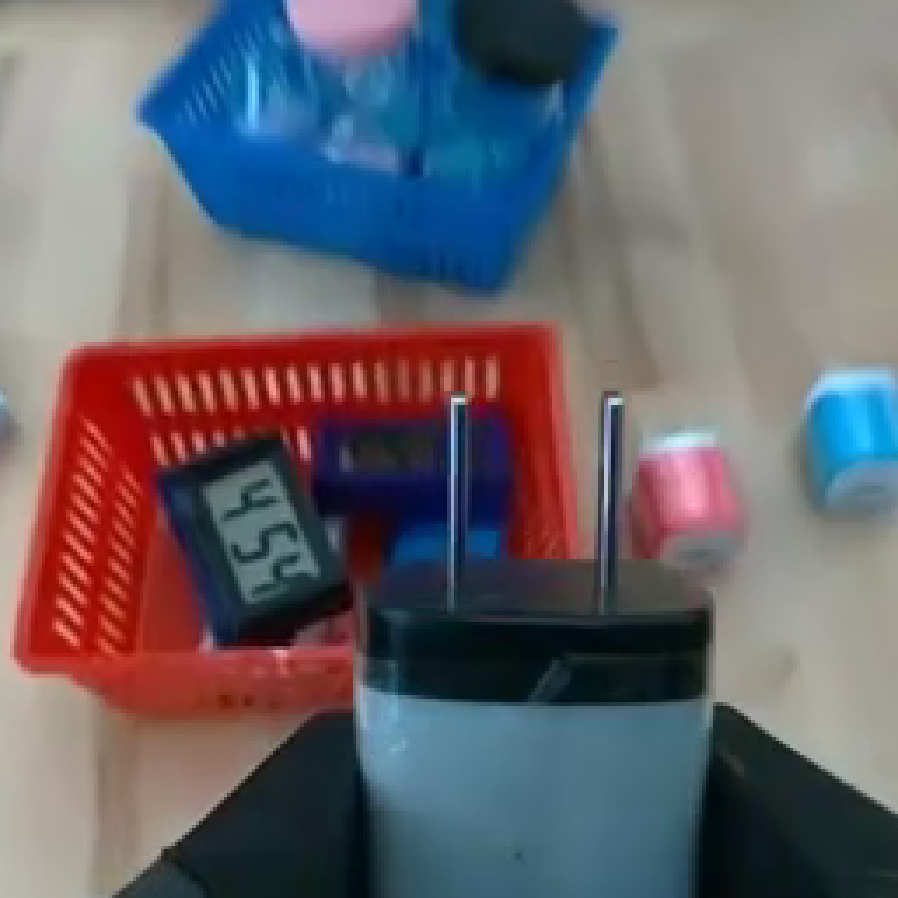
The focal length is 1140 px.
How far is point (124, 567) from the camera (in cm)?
36.0
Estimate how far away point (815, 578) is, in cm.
36.3
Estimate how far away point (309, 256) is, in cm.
44.9
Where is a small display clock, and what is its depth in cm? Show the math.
Location: (263, 564)
Edge pixels: (189, 569), (320, 520)
Size in the image = √((320 - 189)² + (569 - 520)²) = 140 px
Real size ≈ 4.1 cm
Depth = focal length · real size / size in the image = 1140 · 4.1 / 140 = 33.4 cm
